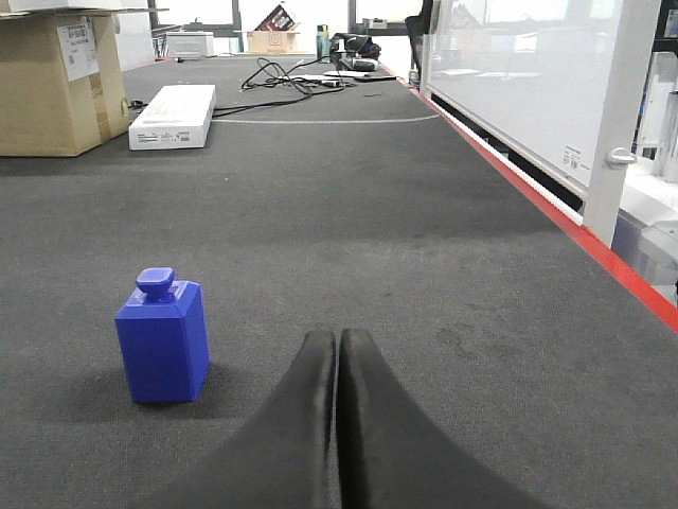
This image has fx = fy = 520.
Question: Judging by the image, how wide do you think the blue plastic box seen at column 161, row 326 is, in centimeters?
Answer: 6

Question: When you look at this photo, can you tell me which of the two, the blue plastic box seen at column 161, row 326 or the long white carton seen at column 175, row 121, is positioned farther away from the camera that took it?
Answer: long white carton

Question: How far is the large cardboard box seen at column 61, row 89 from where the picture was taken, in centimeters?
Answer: 93

